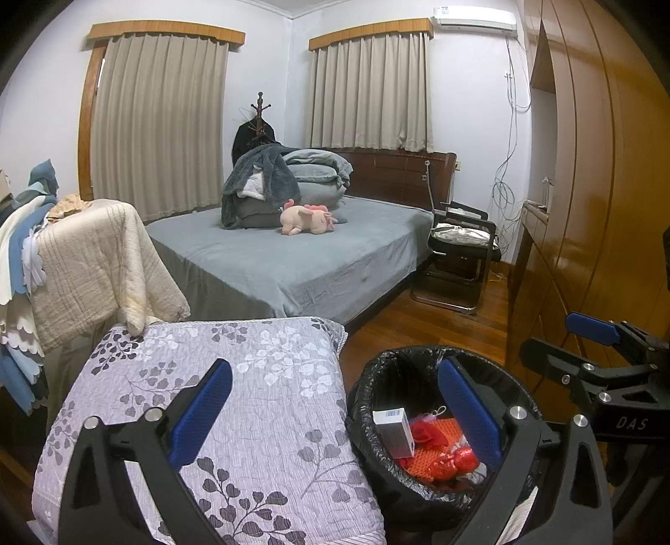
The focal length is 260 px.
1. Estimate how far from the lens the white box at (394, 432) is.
approximately 35 centimeters
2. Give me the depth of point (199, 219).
approximately 174 centimeters
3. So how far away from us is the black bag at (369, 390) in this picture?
approximately 37 centimeters
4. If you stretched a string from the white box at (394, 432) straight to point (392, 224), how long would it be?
approximately 147 centimeters
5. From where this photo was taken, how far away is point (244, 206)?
approximately 149 centimeters
